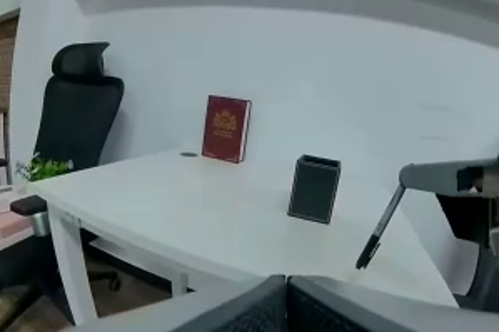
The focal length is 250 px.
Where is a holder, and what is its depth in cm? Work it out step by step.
Pixel: (314, 189)
Opposite edges: (293, 185), (336, 193)
Span in the image = sqrt((336 - 293)^2 + (193 - 185)^2) = 44 px
Physical span ≈ 8.5 cm
Distance = focal length * physical span / span in the image = 250 * 8.5 / 44 = 48.3 cm
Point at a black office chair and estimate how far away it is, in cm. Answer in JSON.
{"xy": [70, 124], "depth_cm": 85.2}
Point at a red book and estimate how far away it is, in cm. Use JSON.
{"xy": [227, 129], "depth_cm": 86.0}
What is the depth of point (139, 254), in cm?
36.0
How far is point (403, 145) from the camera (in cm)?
82.6
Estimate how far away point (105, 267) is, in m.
1.149
